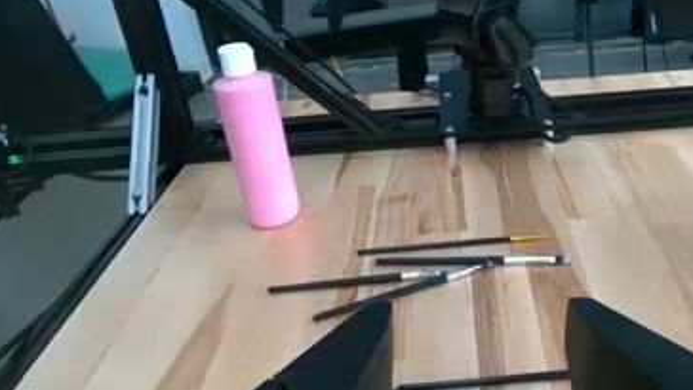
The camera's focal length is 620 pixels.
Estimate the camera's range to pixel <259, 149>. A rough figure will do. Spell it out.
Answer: Five hundred forty-six millimetres
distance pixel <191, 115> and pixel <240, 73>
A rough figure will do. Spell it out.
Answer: Two hundred twenty-six millimetres
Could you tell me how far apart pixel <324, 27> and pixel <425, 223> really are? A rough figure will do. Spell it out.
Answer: Five hundred forty-four millimetres
